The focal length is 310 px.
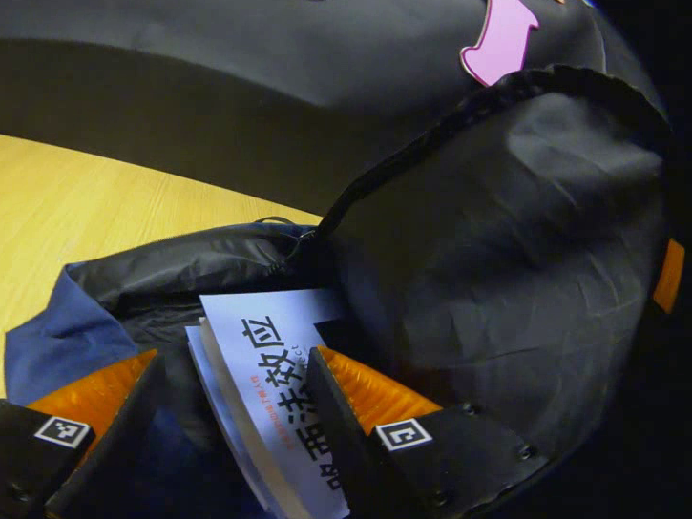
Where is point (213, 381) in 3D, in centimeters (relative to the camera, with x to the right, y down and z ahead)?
(-6.2, 7.3, 13.3)

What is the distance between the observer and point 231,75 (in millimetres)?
279

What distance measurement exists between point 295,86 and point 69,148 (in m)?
0.33

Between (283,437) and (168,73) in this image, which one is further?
(168,73)

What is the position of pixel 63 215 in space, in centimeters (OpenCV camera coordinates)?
(-26.3, -4.4, 19.0)

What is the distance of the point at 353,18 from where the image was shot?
0.27m

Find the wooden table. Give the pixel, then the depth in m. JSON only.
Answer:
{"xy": [11, 220], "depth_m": 0.141}

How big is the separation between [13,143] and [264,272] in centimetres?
42.2

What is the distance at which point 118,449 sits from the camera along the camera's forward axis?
5.5cm

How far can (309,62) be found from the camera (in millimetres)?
295

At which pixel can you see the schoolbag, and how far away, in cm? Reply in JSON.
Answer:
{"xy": [79, 335], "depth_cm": 11.0}

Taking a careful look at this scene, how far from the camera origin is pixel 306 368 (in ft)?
0.48

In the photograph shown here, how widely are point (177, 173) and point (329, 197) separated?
23.0cm

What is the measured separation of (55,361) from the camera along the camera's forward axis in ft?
0.30

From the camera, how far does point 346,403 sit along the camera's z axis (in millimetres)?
104

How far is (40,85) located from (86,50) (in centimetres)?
8.6

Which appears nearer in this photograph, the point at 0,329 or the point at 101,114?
the point at 0,329

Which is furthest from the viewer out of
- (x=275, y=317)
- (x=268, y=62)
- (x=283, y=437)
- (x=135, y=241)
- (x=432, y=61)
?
(x=432, y=61)

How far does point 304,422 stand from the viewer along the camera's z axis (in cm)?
12.5

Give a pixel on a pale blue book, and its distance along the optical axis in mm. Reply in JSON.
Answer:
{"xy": [275, 392], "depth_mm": 129}
